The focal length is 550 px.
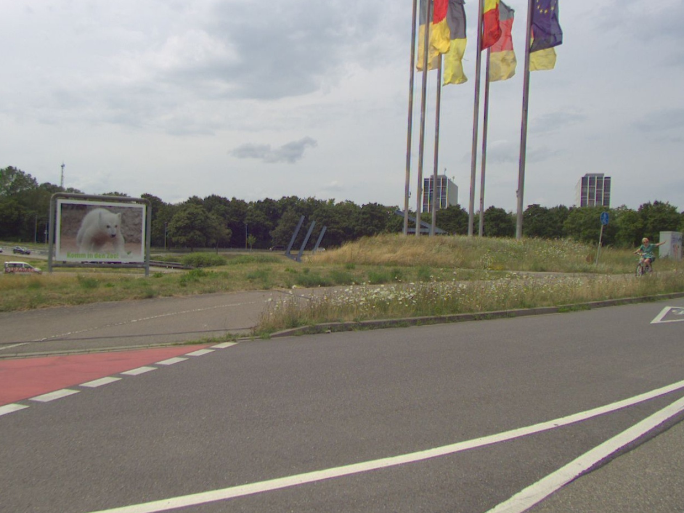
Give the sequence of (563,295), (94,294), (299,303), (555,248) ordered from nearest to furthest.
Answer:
1. (299,303)
2. (94,294)
3. (563,295)
4. (555,248)

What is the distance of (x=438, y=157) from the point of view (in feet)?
143

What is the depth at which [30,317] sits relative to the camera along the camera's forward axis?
10.3 m

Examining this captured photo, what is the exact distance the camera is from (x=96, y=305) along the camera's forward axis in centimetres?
1180

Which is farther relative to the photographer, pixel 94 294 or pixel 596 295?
pixel 596 295

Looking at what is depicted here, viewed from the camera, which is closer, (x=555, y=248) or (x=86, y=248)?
(x=555, y=248)

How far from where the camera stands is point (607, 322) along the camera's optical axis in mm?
11852

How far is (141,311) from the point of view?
1138cm

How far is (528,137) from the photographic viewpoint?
40268 mm

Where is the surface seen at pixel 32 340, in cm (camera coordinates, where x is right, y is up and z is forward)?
(-513, -136, 854)

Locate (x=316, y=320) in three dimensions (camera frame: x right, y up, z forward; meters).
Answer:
(-0.50, -1.15, 10.33)

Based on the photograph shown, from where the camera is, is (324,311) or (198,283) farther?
(198,283)

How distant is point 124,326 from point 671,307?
1292 cm

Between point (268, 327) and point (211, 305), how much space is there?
2.96 metres

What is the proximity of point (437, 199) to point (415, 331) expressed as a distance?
34436 mm

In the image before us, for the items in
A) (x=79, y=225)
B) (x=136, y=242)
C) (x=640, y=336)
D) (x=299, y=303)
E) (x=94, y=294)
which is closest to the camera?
(x=640, y=336)

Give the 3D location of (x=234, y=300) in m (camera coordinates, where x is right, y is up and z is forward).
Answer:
(-2.64, -1.03, 13.26)

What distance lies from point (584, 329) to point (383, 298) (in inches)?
148

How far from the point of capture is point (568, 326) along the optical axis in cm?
1106

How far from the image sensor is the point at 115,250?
150 ft

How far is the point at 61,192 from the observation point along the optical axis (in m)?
42.9

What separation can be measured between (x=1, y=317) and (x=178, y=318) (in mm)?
3511

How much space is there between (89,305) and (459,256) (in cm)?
2247
